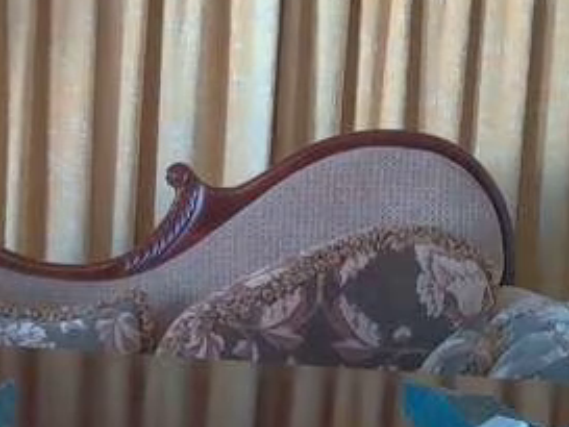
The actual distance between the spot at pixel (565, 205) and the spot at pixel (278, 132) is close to 0.9 metres.
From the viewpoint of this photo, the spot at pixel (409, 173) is 2.0 metres away.
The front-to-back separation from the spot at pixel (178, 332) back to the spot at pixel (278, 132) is 0.8 metres.
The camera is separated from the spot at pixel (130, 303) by 1.8 metres.
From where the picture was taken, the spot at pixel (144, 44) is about 2.5 metres away.
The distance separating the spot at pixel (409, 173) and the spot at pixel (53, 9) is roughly 1.2 metres.
